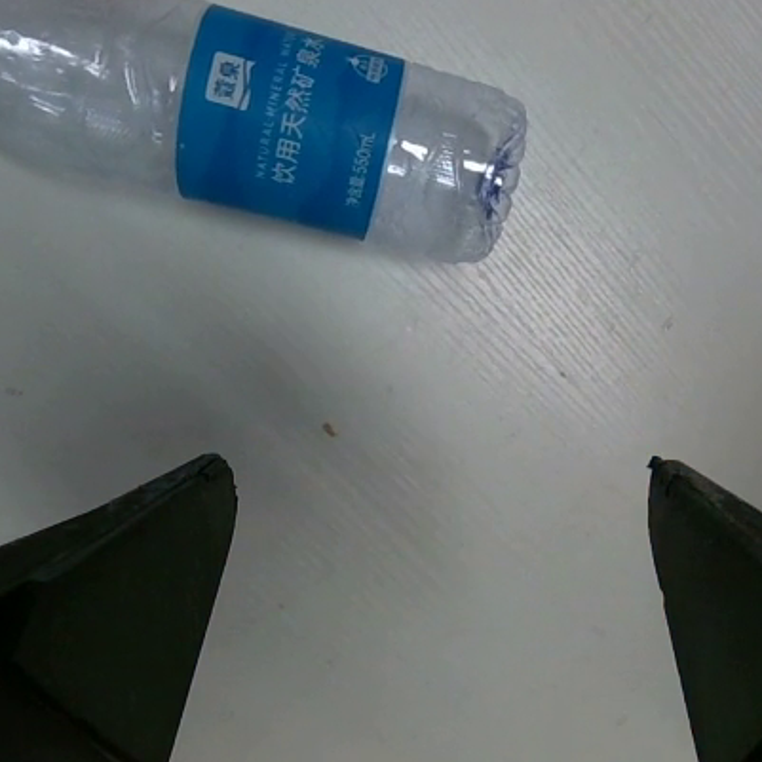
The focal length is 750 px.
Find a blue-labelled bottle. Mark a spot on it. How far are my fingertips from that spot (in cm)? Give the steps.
Where the fingertips would meet: at (437, 475), depth ≈ 14.9 cm
Blue-labelled bottle: at (95, 75), depth ≈ 22.8 cm
Forward = object depth − fingertip depth = 22.8 − 14.9 = 7.9 cm
Right of the fingertips ≈ -10.9 cm
Down from the fingertips ≈ -11.4 cm
Straight-line distance = √(forward² + right² + down²) = √(7.9² + (-10.9)² + (-11.4)²) = 17.6 cm
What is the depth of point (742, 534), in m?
0.101
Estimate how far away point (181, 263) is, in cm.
28.7
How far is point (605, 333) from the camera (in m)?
0.322
